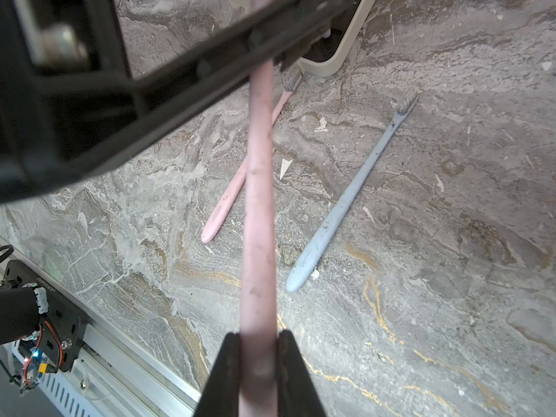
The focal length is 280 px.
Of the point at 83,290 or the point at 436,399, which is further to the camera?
the point at 83,290

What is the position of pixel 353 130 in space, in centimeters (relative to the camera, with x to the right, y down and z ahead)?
(6.5, -6.5, 24.9)

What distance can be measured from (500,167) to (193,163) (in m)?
0.278

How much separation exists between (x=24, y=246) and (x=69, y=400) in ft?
0.766

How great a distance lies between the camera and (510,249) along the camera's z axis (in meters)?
0.206

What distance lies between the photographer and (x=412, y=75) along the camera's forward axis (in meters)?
0.234

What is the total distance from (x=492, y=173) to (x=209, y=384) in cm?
23.2

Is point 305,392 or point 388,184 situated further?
point 388,184

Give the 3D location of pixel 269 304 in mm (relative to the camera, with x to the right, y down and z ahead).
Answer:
(-3, 26, 86)

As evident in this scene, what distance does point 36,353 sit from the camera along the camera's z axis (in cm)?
37.9

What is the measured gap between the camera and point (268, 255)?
90 millimetres

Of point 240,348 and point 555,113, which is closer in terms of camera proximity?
point 240,348

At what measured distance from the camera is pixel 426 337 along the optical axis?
221 millimetres

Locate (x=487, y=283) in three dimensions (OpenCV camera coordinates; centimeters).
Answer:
(14.6, 4.8, 21.0)

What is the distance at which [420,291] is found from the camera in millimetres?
224

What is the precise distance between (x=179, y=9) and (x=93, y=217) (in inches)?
11.15

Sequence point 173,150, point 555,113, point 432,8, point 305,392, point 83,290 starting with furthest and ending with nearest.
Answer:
point 83,290
point 173,150
point 432,8
point 555,113
point 305,392

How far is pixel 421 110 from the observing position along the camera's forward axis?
0.230 meters

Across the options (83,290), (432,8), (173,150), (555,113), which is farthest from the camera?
(83,290)

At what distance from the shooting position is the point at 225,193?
0.938 feet

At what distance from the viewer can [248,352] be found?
8.1cm

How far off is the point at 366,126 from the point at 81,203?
0.388 m

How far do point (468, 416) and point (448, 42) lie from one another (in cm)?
25.7
